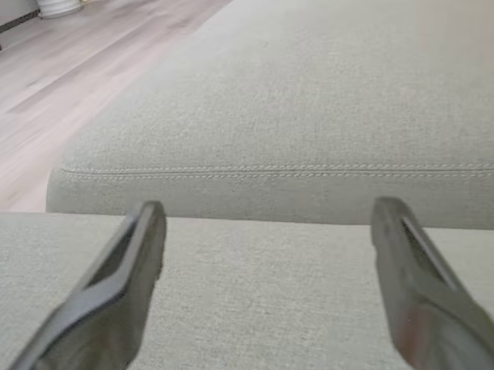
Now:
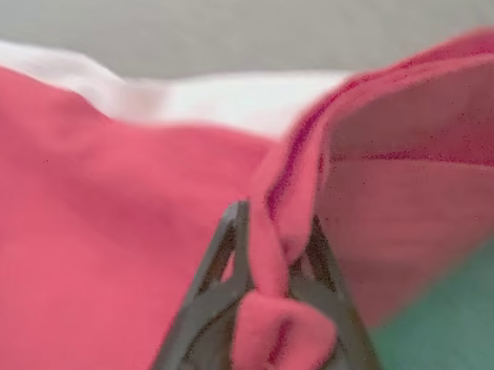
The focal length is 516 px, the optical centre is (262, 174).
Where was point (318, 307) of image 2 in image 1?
moved
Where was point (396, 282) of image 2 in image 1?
out of view
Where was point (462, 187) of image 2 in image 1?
out of view
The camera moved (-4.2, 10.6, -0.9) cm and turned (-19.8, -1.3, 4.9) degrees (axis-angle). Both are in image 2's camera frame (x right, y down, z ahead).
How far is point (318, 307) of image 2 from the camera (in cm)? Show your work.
Match in image 1: it moved, so can't triangulate
Depth ≈ 7.3 cm
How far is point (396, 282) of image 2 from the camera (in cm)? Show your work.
Match in image 1: out of view, so can't triangulate
Depth ≈ 13.0 cm
